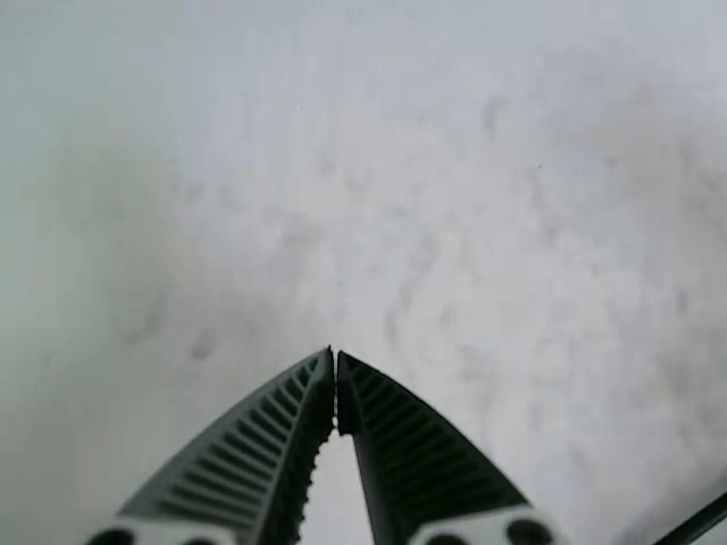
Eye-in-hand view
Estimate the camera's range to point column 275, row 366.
16.2 centimeters

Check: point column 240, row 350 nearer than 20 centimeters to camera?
Yes

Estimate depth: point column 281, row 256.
16.9 centimeters

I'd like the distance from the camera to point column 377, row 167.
17.1 centimeters

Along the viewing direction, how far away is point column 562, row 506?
14.7 centimeters

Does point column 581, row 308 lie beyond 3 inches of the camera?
Yes

